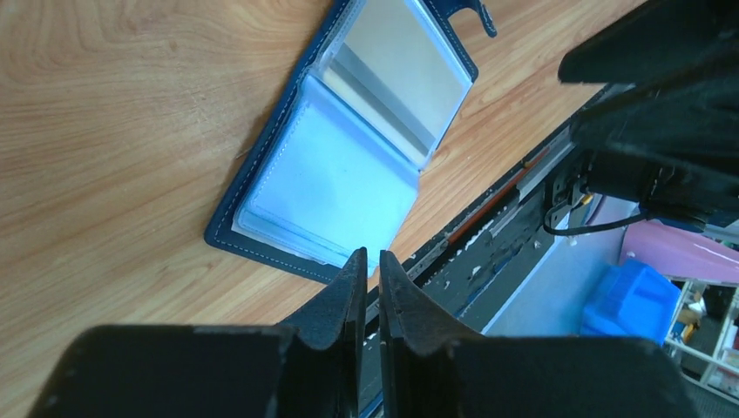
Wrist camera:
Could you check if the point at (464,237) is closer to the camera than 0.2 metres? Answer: no
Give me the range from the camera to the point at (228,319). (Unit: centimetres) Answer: 17.3 centimetres
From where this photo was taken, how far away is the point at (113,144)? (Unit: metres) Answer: 0.123 metres
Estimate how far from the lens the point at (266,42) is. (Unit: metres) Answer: 0.148 metres
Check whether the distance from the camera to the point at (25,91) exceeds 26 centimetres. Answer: no
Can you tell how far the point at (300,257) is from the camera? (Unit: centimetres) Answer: 18.3 centimetres
